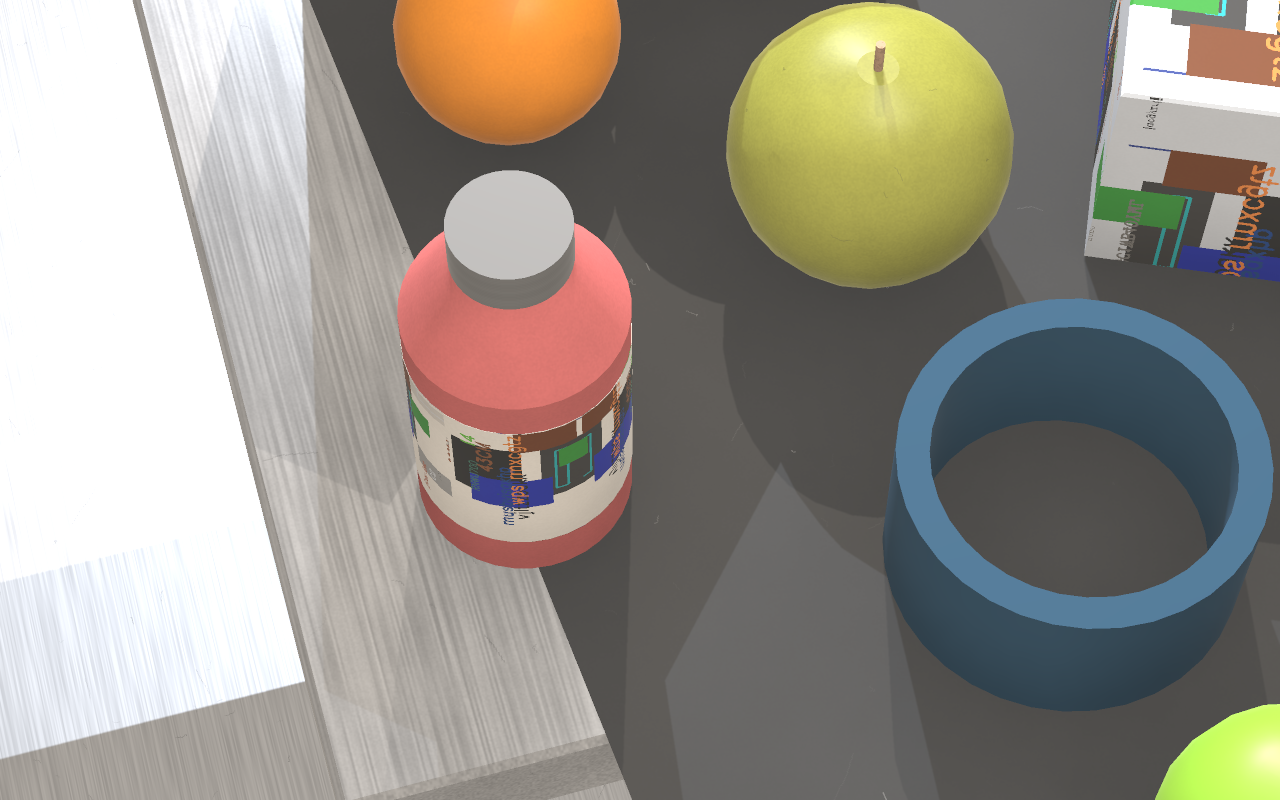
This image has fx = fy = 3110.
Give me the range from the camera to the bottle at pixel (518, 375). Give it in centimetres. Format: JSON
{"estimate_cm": 72.9}
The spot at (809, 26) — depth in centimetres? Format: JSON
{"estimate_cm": 81.4}
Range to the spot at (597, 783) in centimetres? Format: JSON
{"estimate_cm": 80.4}
